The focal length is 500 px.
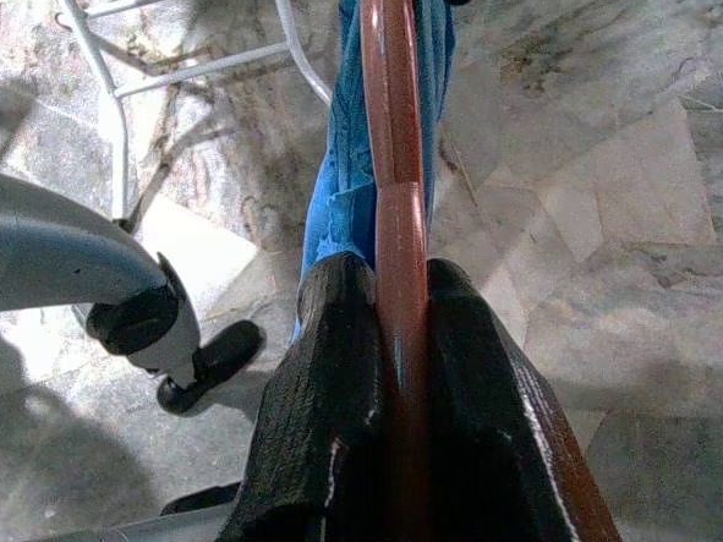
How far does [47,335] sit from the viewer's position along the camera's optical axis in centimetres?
82.9

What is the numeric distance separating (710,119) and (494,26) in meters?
0.457

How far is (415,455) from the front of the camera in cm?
6.4

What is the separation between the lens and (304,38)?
3.331ft

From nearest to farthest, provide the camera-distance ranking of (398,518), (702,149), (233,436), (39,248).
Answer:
(398,518), (39,248), (233,436), (702,149)

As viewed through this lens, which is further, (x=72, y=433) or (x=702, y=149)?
(x=702, y=149)

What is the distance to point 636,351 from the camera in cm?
79.5

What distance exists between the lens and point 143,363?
1.660 ft

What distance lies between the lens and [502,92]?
3.196ft

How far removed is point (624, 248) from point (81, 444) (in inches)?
37.17

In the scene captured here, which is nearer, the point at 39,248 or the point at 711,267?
the point at 39,248

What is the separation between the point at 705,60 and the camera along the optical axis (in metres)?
1.016

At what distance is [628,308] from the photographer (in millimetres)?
819

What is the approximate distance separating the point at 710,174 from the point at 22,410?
49.47 inches

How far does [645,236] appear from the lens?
2.848 feet

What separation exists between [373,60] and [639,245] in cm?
91.6

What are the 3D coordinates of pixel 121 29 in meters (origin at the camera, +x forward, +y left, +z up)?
(1.042, 0.512, 0.514)

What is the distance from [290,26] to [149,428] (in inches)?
27.14

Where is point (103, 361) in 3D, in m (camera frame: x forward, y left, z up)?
(0.809, 0.425, -0.149)

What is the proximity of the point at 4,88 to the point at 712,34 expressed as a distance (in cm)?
147.2

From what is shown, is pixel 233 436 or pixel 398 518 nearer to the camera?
pixel 398 518

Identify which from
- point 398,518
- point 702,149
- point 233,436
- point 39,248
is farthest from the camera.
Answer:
point 702,149

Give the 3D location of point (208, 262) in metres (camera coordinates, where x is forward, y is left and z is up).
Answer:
(0.848, 0.263, 0.014)
